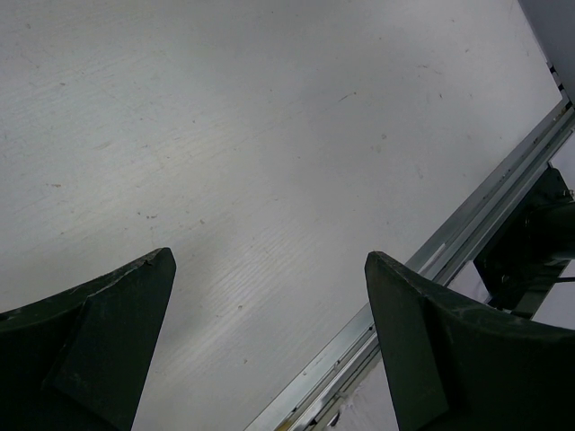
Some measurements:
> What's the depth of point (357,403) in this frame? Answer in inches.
11.0
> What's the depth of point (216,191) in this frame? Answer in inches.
9.9
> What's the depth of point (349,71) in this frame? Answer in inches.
12.6
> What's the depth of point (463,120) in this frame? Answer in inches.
15.1
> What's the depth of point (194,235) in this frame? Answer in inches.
9.5
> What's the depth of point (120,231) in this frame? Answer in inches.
8.7
